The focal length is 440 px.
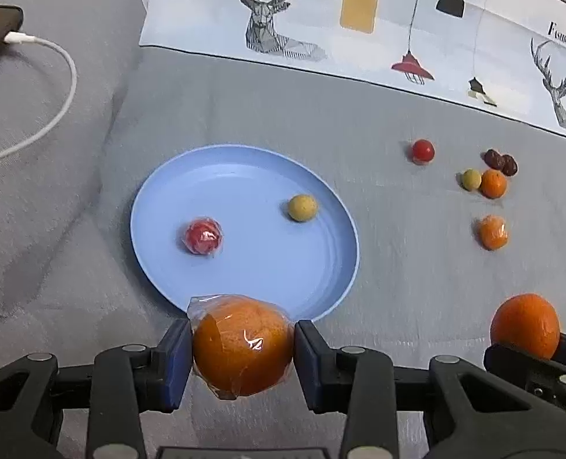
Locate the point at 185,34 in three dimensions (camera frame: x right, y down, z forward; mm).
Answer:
(-138, -285, 574)

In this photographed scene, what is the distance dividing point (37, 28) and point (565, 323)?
0.617 m

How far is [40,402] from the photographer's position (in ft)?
0.228

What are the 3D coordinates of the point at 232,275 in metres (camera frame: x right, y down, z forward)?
(-0.042, 0.039, 0.361)

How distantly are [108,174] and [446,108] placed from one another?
50.8cm

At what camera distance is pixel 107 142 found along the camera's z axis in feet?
1.372

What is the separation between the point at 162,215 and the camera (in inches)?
14.58

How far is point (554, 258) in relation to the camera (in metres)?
0.486

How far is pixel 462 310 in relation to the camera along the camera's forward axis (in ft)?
1.320

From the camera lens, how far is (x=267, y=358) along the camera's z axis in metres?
0.133

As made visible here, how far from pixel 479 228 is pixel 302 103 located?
0.271 metres

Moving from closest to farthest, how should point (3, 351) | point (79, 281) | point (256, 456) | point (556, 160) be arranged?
point (256, 456) → point (3, 351) → point (79, 281) → point (556, 160)

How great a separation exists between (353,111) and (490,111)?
28.2 centimetres

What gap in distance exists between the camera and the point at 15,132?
9.06 inches

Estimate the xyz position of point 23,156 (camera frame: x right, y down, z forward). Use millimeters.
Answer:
(-161, -46, 232)

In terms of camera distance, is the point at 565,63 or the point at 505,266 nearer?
the point at 505,266

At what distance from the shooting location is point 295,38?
0.629 metres

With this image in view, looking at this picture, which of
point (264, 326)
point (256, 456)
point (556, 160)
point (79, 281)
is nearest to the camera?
point (256, 456)

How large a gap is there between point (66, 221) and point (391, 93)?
1.654 ft

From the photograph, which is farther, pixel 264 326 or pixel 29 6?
pixel 29 6

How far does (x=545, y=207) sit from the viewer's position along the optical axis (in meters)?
0.547

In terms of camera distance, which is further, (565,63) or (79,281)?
(565,63)

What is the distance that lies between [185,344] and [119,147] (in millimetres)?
348
